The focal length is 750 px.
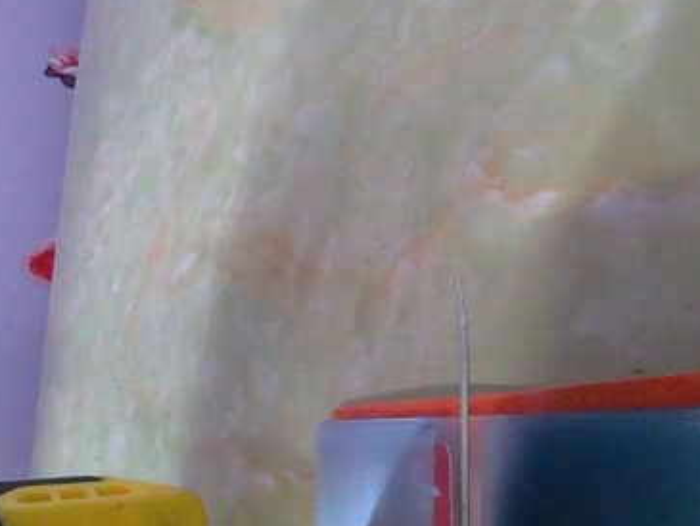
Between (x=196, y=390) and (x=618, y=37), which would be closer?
(x=618, y=37)

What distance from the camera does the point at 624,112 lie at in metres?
0.133

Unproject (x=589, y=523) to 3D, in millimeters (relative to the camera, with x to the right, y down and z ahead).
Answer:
(37, 40, 110)

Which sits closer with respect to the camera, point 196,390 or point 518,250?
point 518,250

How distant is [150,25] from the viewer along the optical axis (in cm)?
44.0

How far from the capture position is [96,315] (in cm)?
45.5

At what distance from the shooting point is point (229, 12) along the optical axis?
0.331 meters

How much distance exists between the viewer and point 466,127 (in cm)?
17.4

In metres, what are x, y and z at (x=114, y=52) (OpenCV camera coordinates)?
(-0.150, -0.135, 0.513)

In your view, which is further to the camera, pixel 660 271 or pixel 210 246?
pixel 210 246

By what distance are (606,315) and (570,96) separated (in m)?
0.046

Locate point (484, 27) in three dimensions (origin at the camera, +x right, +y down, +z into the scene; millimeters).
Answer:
(32, -55, 174)

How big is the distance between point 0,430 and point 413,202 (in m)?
0.570

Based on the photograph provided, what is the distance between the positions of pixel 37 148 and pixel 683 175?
652mm

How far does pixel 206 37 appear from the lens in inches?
13.86

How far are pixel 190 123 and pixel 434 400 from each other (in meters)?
0.230

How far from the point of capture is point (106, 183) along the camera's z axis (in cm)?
48.0

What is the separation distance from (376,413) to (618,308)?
0.239ft

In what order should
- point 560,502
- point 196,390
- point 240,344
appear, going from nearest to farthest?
1. point 560,502
2. point 240,344
3. point 196,390

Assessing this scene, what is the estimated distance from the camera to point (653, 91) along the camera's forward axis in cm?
12.8

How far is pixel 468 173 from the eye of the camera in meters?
0.171

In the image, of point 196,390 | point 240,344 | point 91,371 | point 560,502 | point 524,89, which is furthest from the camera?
point 91,371

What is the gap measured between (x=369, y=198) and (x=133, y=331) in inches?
8.58
